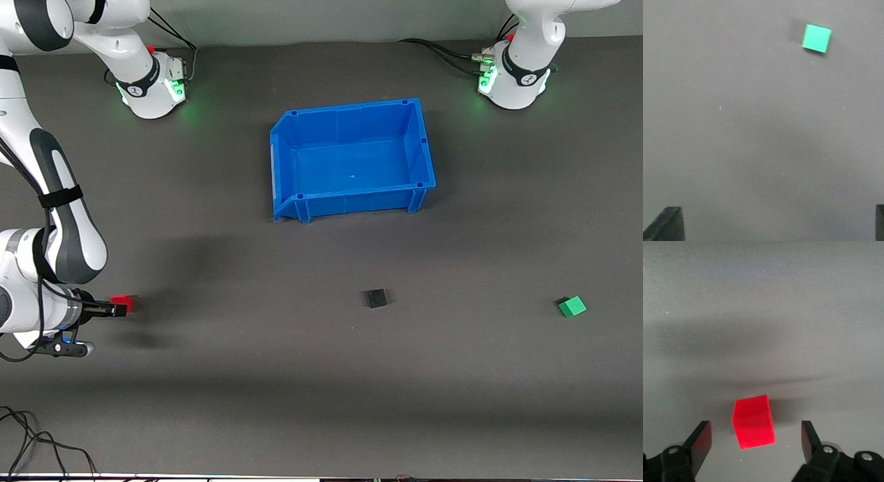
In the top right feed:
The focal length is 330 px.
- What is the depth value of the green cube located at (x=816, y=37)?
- 53.1 cm
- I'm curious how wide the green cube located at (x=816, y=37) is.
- 4.1 cm
